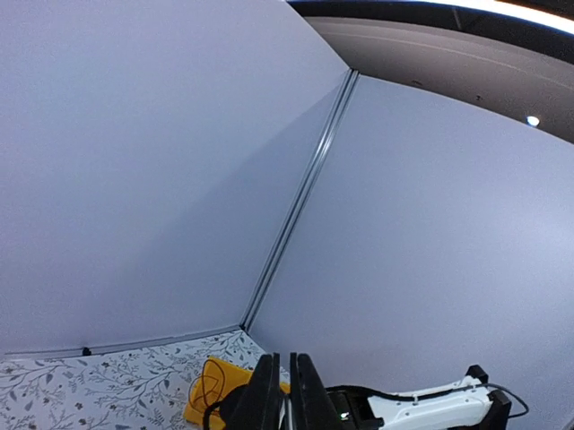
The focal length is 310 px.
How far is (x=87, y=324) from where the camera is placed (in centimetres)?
58.7

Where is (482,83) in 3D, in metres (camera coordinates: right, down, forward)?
(1.830, -1.177, 2.259)

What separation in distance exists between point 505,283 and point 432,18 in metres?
2.52

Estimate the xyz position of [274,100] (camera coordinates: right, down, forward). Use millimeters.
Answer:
(-24, -278, 740)

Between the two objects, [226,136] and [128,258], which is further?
[226,136]

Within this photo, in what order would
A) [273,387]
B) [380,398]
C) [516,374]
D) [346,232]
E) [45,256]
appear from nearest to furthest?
1. [273,387]
2. [380,398]
3. [45,256]
4. [516,374]
5. [346,232]

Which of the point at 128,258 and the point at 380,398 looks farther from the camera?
the point at 128,258

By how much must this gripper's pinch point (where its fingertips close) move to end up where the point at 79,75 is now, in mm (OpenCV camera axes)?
(-344, -279, 306)

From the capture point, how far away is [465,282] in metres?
0.65

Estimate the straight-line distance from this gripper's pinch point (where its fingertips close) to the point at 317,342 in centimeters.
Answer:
86.4

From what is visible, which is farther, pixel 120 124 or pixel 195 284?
pixel 195 284

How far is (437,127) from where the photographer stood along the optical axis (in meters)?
0.74

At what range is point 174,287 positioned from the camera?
2.449 ft

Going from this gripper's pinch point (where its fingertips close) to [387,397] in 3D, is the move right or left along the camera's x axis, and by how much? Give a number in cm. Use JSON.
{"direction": "right", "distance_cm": 12.9}

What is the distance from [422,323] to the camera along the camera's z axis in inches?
27.52

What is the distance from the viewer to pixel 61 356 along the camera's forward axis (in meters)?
0.52

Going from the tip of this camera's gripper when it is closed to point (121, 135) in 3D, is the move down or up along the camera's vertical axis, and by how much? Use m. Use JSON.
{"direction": "up", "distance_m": 0.192}

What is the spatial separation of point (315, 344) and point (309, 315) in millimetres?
93

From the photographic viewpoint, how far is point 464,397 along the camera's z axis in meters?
0.30

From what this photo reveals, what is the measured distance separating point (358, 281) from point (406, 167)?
346mm

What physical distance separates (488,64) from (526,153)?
79.78 inches

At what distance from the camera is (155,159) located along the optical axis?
57.7cm

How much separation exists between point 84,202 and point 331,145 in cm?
71.3

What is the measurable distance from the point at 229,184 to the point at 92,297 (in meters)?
0.43

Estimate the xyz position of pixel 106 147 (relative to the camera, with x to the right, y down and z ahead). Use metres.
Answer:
(-0.328, -0.117, 0.490)

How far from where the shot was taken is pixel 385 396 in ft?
1.05

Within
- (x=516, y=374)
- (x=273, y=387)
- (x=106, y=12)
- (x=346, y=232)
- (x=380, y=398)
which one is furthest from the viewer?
(x=346, y=232)
